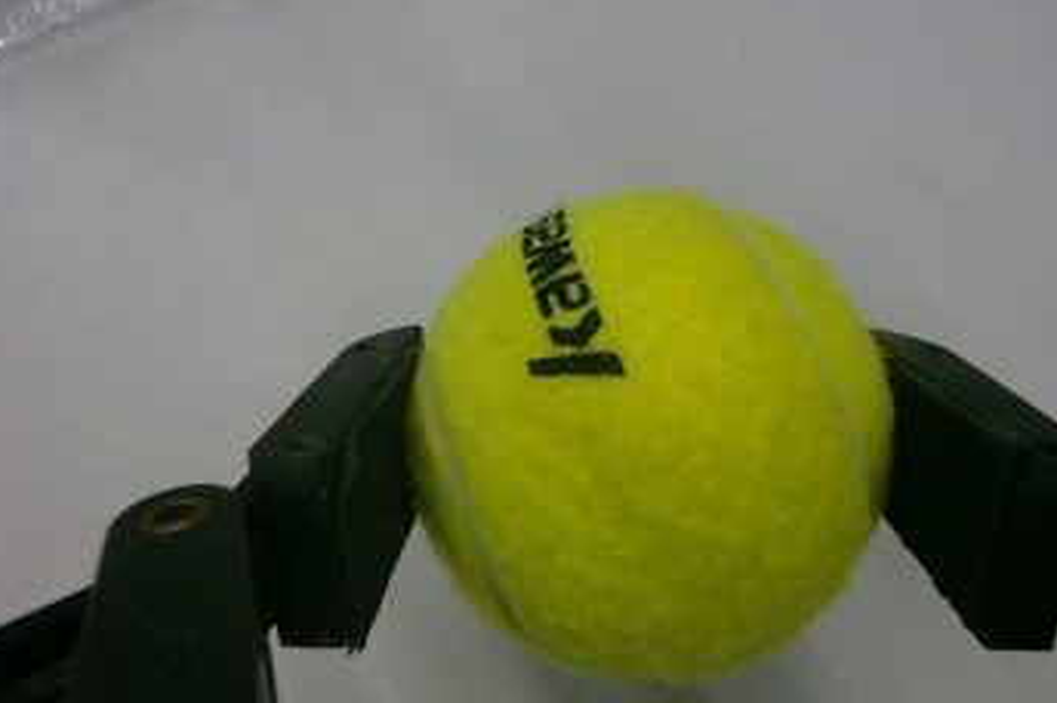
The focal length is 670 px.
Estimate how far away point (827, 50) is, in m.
0.19
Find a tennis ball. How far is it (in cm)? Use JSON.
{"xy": [651, 420], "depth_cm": 6.8}
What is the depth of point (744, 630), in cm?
7.1
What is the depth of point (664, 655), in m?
0.07
